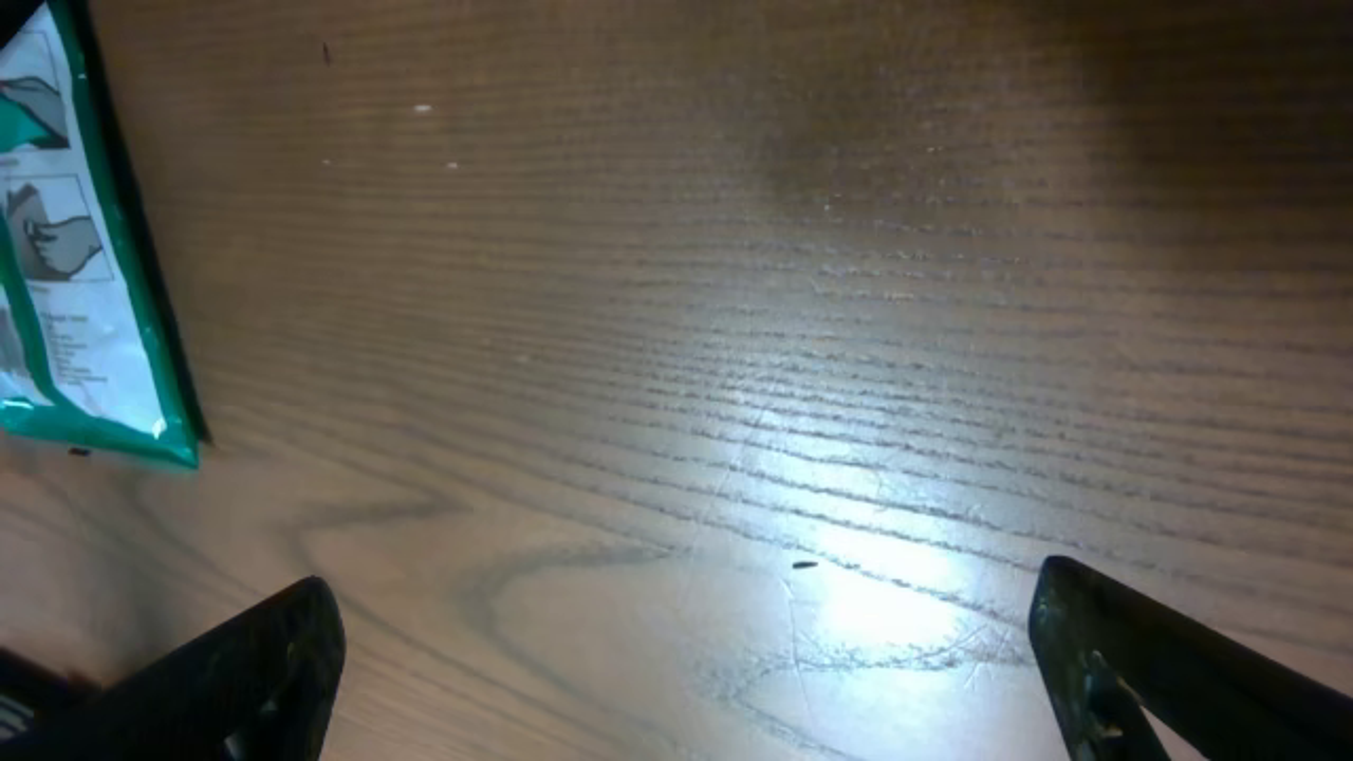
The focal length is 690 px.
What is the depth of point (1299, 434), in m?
0.134
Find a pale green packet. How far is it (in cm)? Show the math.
Location: (91, 394)
Edge pixels: (98, 70), (98, 447)
Span in pixels = 447 - 70 = 377 px
True span ~ 15.7 cm
Depth = focal length * true span / span in pixels = 690 * 15.7 / 377 = 28.7 cm
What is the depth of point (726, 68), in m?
0.157
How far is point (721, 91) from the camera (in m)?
0.159
